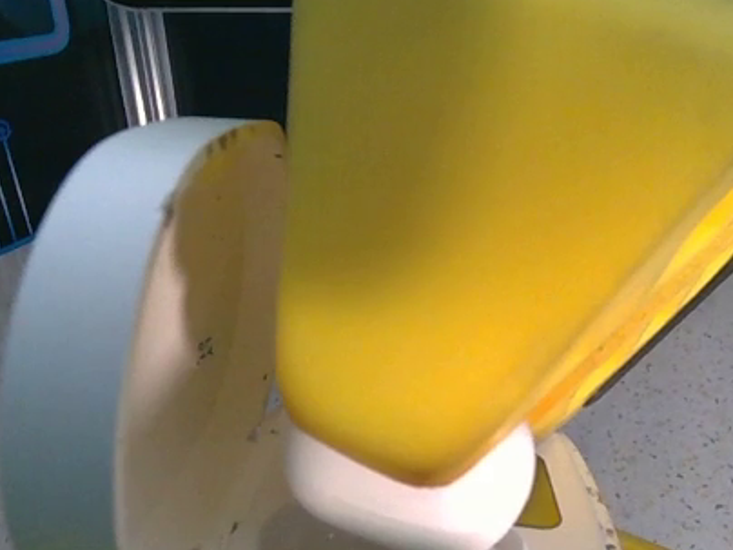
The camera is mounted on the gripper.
How far away from the viewer does the spot at pixel [106, 26] sit in centimeters? Digits only. 72.8
Tell me: the spot at pixel [118, 24] or the spot at pixel [648, 365], which is nearer the camera? spot at pixel [648, 365]
Which is the more distant of the spot at pixel [670, 362] and the spot at pixel [410, 42]? spot at pixel [670, 362]
Depth of the spot at pixel [29, 184] from the viewer in centimeters? Digits only. 66.9
